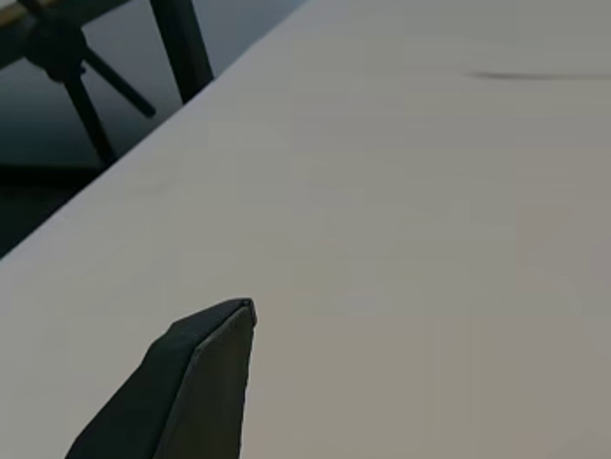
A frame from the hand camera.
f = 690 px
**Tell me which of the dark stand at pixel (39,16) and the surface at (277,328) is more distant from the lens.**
The dark stand at pixel (39,16).

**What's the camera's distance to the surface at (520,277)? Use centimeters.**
26.1 cm.

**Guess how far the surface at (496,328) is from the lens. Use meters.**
0.240 m.

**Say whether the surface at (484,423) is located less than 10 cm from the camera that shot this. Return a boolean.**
False

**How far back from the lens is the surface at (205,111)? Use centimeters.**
47.2 cm.

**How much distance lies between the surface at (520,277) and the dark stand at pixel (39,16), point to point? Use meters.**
0.630 m.

